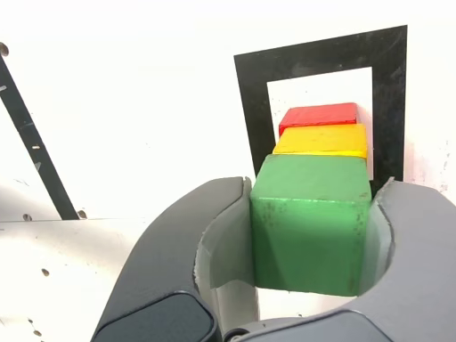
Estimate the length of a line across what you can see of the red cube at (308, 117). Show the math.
Physical size ≈ 4.5 cm
Edges: (279, 123), (357, 109)
Size in pixels = √((357 - 279)² + (123 - 109)²) = 79 px
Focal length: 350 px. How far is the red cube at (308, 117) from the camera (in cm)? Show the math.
Distance = focal length × physical size / size in pixels = 350 × 4.5 / 79 = 19.9 cm
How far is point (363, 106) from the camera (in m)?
0.207
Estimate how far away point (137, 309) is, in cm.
7.2
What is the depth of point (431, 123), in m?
0.203
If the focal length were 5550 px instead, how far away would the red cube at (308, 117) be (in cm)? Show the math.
Distance = focal length × physical size / size in pixels = 5550 × 4.5 / 79 = 316.1 cm
